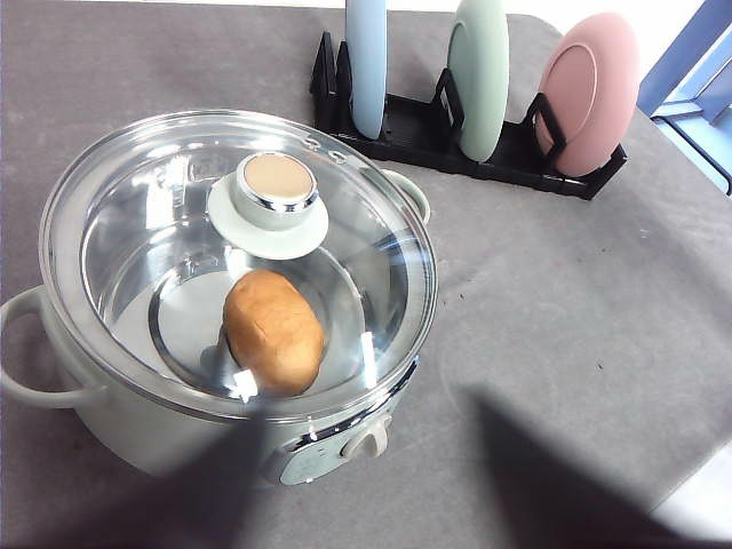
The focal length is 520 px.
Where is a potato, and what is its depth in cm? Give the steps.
Location: (272, 328)
Edges: (234, 286), (312, 381)
Span in the image = √((312 - 234)² + (381 - 286)²) = 123 px
Real span ≈ 8.3 cm
Distance from the camera = focal length × real span / span in the image = 520 × 8.3 / 123 = 35.1 cm
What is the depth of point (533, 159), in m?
0.733
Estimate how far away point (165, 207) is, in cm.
38.7
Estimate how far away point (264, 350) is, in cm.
33.9
